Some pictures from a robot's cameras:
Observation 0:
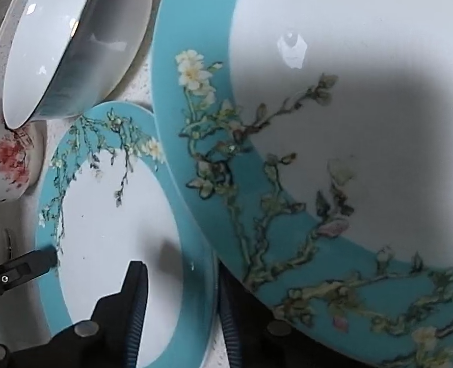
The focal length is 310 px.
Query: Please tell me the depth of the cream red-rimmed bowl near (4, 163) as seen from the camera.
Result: 20.1 centimetres
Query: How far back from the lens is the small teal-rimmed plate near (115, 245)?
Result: 16.5 centimetres
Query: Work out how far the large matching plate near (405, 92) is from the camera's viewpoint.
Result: 8.3 centimetres
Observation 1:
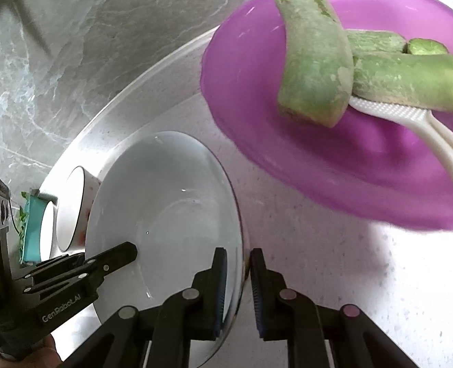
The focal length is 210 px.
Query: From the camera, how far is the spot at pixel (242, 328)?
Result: 12.4 centimetres
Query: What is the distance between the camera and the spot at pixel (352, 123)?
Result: 13.1 centimetres
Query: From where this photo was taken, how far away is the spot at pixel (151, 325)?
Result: 5.9 centimetres
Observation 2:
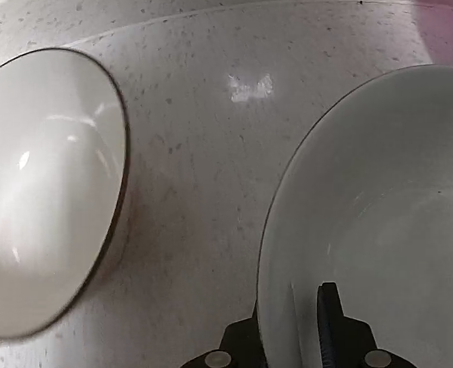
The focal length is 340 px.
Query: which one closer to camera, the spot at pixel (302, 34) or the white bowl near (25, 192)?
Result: the white bowl near (25, 192)
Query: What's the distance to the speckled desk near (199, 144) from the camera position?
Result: 21.4 centimetres
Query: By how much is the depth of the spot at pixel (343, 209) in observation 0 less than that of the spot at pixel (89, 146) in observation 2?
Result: 11.1 centimetres
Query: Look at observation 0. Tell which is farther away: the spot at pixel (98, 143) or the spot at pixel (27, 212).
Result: the spot at pixel (27, 212)
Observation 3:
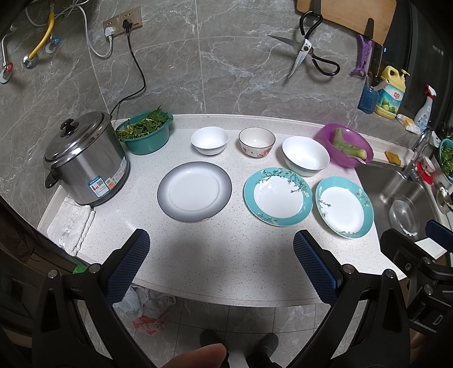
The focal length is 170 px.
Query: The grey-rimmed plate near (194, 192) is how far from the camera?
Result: 44.1 centimetres
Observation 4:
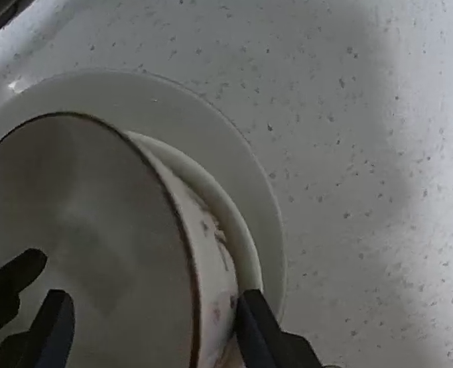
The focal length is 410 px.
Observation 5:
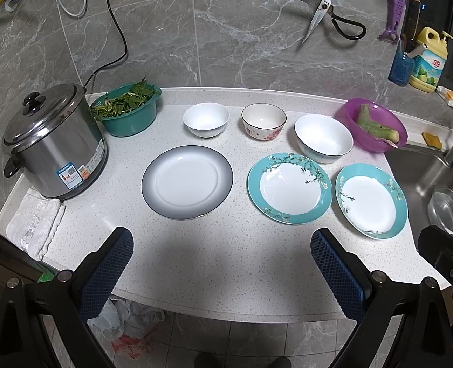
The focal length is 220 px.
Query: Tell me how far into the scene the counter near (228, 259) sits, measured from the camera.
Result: 34.9 centimetres
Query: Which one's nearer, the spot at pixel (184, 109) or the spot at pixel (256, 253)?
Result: the spot at pixel (256, 253)
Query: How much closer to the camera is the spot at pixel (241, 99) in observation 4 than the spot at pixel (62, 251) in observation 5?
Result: 15.3 centimetres
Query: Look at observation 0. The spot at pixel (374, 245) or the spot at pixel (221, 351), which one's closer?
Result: the spot at pixel (374, 245)
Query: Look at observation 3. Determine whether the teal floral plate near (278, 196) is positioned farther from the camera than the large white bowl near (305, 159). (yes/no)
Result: no
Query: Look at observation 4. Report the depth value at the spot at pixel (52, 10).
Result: 20.8 centimetres
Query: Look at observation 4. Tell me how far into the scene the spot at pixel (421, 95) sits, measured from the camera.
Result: 18.5 centimetres
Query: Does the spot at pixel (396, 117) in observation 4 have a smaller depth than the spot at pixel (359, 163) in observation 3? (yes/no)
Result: yes
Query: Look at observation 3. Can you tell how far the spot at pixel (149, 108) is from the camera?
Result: 59.5 centimetres
